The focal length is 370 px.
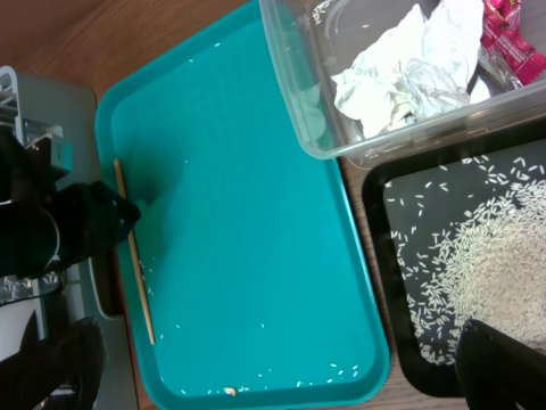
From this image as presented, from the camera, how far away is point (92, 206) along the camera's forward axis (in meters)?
0.355

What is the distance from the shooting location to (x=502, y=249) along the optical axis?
0.933 ft

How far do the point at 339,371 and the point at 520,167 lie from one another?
9.23 inches

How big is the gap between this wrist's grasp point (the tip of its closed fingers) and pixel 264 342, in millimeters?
307

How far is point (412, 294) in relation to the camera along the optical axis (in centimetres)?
31.6

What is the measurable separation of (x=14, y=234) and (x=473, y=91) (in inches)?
14.73

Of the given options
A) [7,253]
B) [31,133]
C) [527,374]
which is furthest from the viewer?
[31,133]

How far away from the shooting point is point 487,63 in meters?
0.265

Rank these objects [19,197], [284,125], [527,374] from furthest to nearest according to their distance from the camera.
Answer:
[284,125] → [19,197] → [527,374]

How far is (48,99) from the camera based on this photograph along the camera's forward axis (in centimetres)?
45.9

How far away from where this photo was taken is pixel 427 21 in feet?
0.955

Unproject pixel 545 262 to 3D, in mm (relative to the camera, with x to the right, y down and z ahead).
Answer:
(204, 43, 271)

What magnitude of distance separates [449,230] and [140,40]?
1.428ft

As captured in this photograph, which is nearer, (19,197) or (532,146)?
(532,146)

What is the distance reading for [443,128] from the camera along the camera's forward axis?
10.47 inches

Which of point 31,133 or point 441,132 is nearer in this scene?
point 441,132

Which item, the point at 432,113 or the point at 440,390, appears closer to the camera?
the point at 432,113

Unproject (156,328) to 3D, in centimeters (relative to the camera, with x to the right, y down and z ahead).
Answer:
(-14.2, 15.1, 45.2)

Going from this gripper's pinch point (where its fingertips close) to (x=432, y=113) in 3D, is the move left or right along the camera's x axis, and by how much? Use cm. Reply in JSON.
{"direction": "right", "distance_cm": 11.5}

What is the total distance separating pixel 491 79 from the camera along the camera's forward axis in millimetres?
269

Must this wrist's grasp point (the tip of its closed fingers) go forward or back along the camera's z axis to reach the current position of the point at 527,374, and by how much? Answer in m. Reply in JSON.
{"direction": "back", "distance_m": 0.026}

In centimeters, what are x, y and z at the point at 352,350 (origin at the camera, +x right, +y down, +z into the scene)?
(7.3, 13.4, 34.0)

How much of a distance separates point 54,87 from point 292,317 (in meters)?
0.409

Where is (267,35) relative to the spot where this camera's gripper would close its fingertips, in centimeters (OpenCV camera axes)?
(-0.5, -15.9, 17.7)

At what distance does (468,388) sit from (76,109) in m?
0.532

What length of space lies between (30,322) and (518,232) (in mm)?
474

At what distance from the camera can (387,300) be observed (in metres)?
0.319
